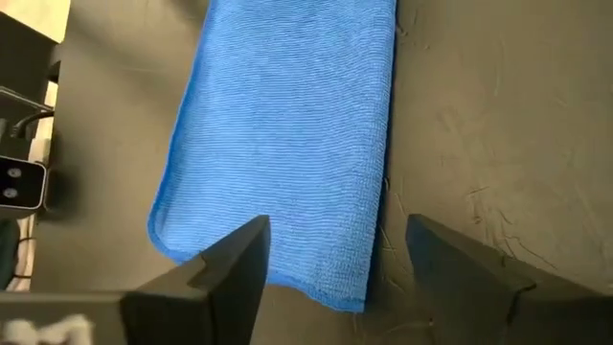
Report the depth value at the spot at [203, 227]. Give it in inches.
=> About 7.1 inches.
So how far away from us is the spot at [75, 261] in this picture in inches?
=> The camera is 9.1 inches from the spot at [75, 261].
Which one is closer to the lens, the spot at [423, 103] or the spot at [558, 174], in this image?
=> The spot at [558, 174] is nearer the lens.
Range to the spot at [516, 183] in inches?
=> 4.9 inches from the camera.
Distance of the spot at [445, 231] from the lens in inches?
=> Depth: 3.5 inches.
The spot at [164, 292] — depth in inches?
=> Estimated at 2.2 inches.
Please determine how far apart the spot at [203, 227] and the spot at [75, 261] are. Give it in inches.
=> Somewhere around 5.1 inches.
